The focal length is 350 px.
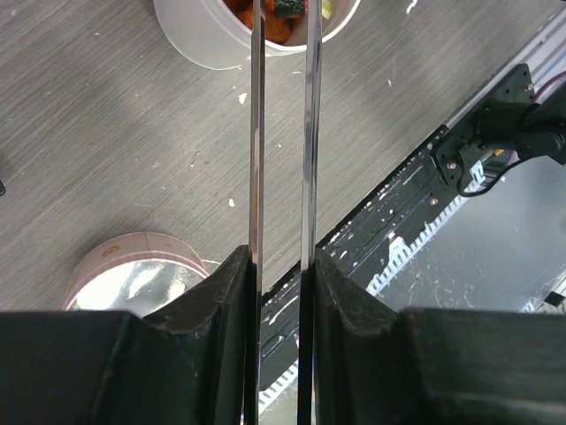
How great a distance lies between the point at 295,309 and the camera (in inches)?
17.49

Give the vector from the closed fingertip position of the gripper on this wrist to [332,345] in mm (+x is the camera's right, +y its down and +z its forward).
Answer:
(12, 10, -77)

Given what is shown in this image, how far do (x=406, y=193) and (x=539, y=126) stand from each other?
16.4 centimetres

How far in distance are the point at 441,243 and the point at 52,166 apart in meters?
0.51

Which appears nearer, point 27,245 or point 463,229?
point 27,245

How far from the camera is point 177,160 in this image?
33.2 cm

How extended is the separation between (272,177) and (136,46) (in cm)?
17.6

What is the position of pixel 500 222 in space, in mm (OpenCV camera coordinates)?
(366, 14, 579)

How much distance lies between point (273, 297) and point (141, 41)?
0.30m

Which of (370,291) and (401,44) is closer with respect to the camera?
(401,44)

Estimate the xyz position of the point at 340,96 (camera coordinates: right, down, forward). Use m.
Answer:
(0.064, -0.131, 0.388)

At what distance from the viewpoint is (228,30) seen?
0.19 m

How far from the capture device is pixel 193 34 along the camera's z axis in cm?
24.9

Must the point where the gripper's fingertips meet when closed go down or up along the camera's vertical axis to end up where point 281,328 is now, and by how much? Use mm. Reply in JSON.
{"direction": "down", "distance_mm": 129}

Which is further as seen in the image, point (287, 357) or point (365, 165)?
point (287, 357)

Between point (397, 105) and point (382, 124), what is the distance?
3.1cm

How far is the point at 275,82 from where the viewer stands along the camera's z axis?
352 millimetres

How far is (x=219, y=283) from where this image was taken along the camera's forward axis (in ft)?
0.33

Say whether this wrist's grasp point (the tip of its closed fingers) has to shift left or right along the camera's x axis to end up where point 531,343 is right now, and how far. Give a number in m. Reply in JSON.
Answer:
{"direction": "right", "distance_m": 0.027}

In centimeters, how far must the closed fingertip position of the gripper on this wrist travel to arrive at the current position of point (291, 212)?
25.3

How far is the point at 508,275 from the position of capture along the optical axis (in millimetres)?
635

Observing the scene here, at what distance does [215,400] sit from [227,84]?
310 mm

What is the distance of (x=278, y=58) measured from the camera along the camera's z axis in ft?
1.13

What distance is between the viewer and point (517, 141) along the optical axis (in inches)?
16.39

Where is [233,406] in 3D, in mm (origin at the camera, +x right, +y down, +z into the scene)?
(-13, 50, 90)

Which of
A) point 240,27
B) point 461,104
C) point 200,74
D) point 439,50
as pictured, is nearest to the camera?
point 240,27

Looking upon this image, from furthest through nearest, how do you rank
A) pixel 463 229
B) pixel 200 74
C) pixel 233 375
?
pixel 463 229 > pixel 200 74 > pixel 233 375
